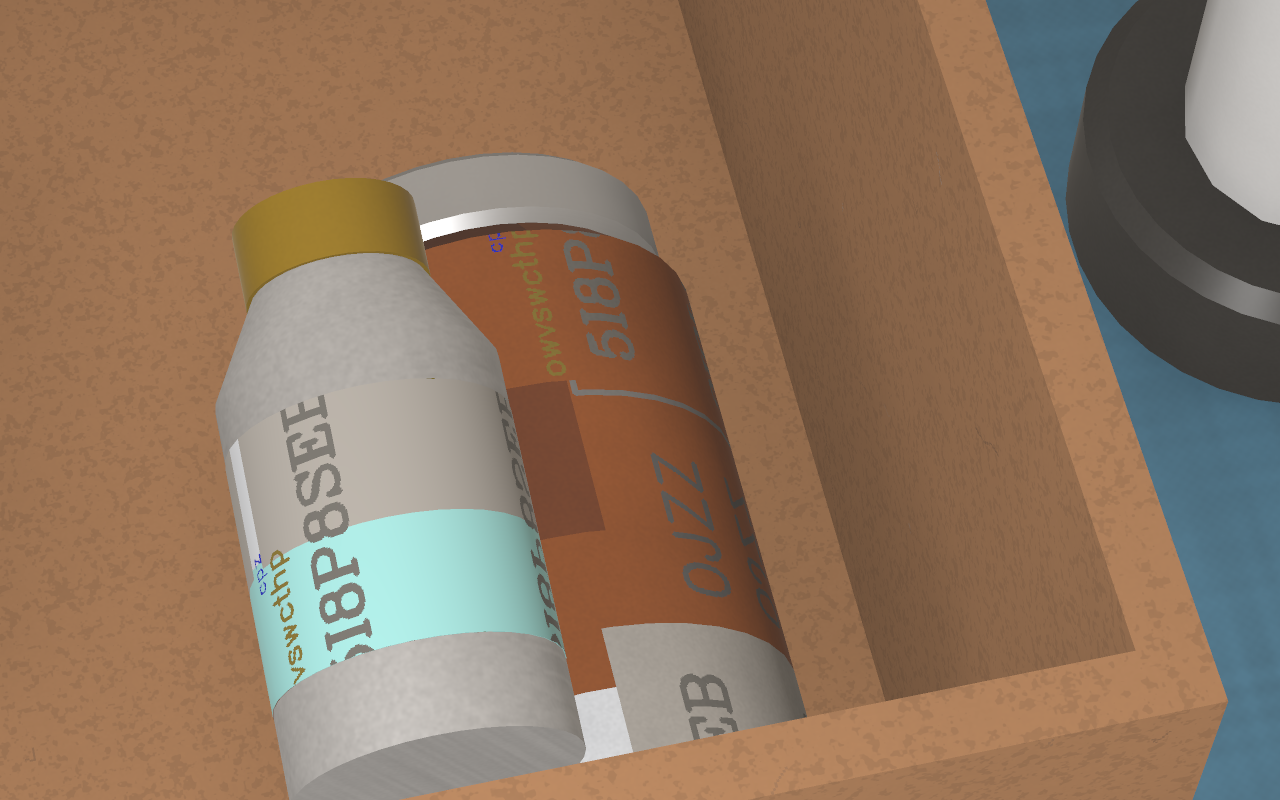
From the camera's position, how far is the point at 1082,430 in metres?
0.52

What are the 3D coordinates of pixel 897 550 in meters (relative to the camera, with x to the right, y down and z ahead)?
(0.044, 0.026, 0.651)

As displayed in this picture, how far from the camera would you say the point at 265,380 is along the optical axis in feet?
1.91

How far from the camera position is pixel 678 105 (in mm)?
753

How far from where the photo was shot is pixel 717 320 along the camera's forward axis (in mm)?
728

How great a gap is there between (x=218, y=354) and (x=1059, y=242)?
0.23 metres

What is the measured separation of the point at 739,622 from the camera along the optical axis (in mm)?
622

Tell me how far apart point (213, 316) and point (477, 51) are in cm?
8.0

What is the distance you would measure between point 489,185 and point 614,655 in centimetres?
9.4

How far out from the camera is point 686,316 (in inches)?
26.17

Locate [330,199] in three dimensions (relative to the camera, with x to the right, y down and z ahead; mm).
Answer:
(-49, -32, 597)

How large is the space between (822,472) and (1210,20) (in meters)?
0.11

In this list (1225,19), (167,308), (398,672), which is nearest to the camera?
(398,672)

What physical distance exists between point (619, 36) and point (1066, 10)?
0.300 ft

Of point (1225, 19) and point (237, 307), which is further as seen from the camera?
point (237, 307)

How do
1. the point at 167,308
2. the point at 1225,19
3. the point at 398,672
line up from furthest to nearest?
the point at 167,308
the point at 1225,19
the point at 398,672

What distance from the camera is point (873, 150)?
61.0 centimetres

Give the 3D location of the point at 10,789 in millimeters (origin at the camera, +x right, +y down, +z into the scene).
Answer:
(-112, 69, 674)

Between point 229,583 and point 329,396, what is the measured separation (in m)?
0.13

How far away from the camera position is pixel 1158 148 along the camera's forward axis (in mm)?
712

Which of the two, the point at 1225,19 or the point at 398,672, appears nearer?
the point at 398,672

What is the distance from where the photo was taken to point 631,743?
598 millimetres
